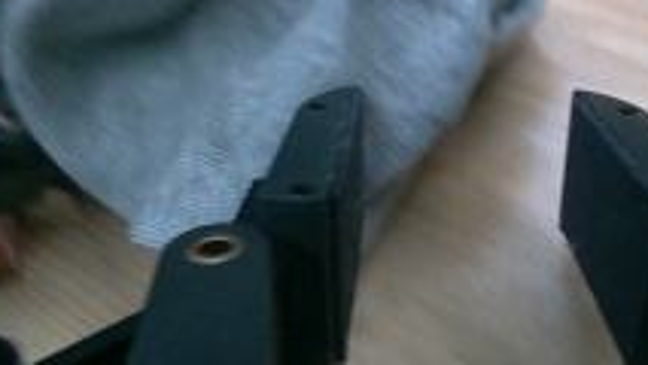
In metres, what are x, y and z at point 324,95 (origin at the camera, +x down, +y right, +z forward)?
(-0.013, 0.000, 0.099)

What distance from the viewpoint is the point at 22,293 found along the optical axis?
0.149 metres

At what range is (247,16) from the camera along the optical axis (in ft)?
0.356

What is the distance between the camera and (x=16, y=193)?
98 mm

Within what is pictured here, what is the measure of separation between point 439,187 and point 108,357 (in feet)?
0.242

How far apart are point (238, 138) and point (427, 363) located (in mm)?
49

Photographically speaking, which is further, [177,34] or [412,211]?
[412,211]

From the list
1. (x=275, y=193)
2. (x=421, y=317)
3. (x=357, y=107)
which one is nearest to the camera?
(x=275, y=193)

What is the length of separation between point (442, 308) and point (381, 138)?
34 mm

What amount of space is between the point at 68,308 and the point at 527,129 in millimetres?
99

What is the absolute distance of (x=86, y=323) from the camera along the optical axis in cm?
13.9

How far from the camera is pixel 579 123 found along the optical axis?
91 mm

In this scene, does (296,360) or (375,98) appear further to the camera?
(375,98)

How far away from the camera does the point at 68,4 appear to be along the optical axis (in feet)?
0.308

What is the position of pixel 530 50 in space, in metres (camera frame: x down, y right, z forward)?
(-0.028, 0.044, 0.133)

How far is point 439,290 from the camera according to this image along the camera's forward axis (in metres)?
0.117

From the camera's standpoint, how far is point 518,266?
11.4 cm

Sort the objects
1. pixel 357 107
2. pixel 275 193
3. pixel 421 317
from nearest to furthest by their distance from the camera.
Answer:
pixel 275 193 < pixel 357 107 < pixel 421 317

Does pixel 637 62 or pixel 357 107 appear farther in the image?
pixel 637 62

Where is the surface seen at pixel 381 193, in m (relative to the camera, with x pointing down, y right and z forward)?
(0.002, 0.011, 0.124)

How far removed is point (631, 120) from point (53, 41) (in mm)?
81

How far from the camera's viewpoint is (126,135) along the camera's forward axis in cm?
9.9
